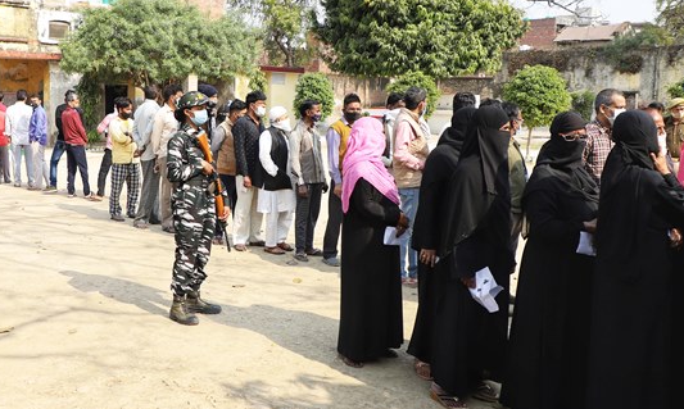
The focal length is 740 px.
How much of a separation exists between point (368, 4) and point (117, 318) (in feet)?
68.9

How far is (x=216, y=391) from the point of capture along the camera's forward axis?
4630mm

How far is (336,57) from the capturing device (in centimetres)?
2817

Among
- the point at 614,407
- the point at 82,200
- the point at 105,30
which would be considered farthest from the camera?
the point at 105,30

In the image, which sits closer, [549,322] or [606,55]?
[549,322]

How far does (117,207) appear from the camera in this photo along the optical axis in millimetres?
10619

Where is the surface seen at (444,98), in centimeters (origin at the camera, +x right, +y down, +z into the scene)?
(389, -406, 2864)

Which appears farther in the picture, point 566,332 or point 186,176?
point 186,176

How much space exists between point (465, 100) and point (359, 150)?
1917 millimetres

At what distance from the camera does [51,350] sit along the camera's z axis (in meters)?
5.20

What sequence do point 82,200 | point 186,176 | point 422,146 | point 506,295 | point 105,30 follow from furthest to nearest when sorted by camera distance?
point 105,30
point 82,200
point 422,146
point 186,176
point 506,295

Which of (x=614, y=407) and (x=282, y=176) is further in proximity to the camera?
(x=282, y=176)

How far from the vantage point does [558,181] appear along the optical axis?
4.28 meters

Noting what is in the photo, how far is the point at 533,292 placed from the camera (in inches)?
169

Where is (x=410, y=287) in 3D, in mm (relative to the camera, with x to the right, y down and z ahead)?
(664, 820, 7380)

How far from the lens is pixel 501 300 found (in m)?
4.69

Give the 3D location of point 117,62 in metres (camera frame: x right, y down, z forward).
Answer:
(-7.91, -5.02, 25.73)

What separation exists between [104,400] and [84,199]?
887 cm

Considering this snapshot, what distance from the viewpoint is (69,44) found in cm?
2577

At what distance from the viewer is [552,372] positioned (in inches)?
168

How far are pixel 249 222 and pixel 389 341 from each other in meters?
4.10

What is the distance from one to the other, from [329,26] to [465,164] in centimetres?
2376

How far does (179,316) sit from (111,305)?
0.84 m
